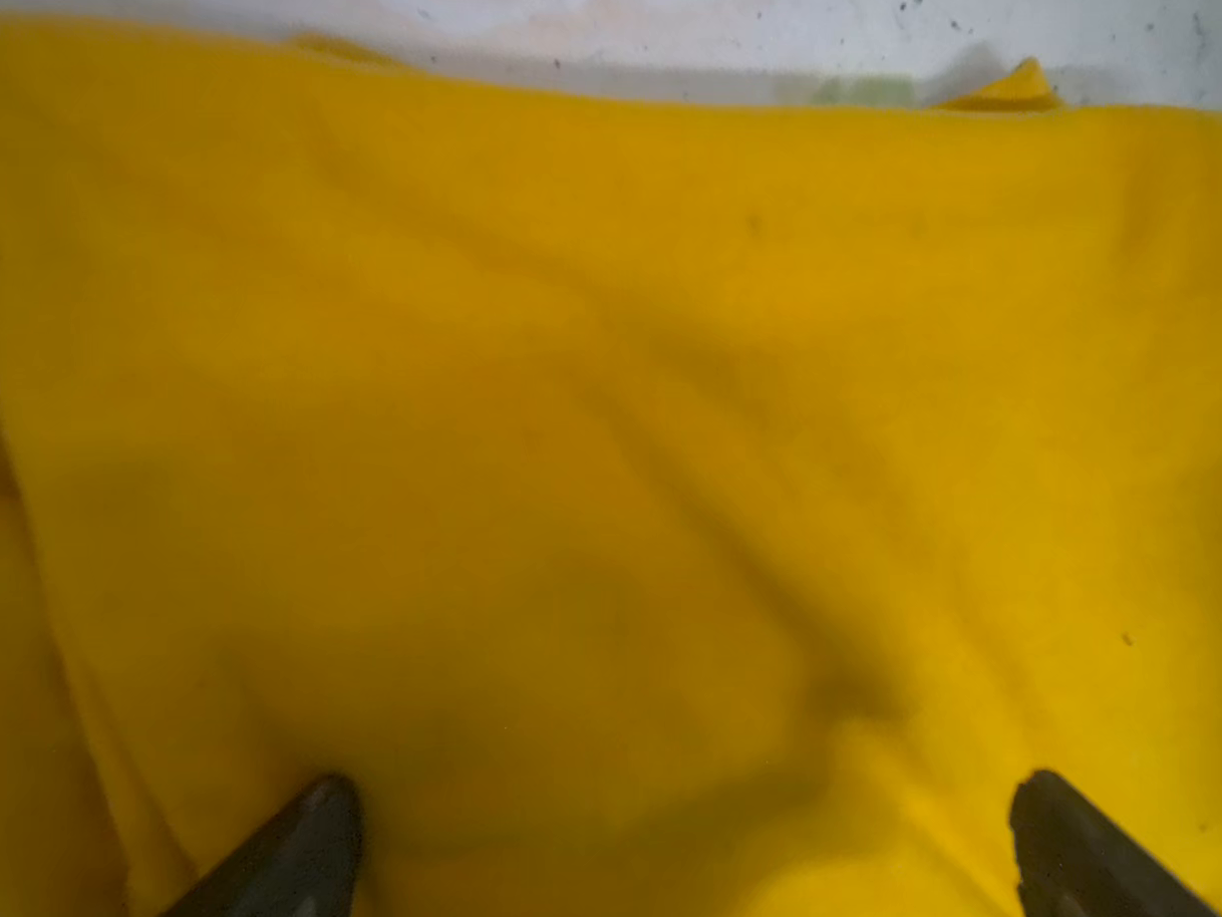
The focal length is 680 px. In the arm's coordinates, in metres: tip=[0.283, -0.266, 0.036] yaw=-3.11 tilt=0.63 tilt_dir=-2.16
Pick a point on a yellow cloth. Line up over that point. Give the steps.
Yellow cloth: pixel (663, 482)
Going straight down, the gripper lands at: (664, 799)
Error right in the image: about 0.000 m
Error up in the image: about 0.044 m
Image right, in the arm's axes = (cos(yaw), sin(yaw)) = (cos(-3.11), sin(-3.11)) = (-1.000, -0.032)
Image up, in the arm's axes = (-sin(yaw), cos(yaw)) = (0.032, -1.000)
Move = error right * image right + error up * image up = 0.000 * (-1.000, -0.032) + 0.044 * (0.032, -1.000) = (0.001, -0.044) m
Goal = tip + move = (0.283, -0.266) + (0.001, -0.044) = (0.284, -0.310) m
Length of the move = sqrt(0.001^2 + (-0.044)^2) = 0.044 m
Lined up already (within 0.02 m)? 0.044 >= 0.02, so no
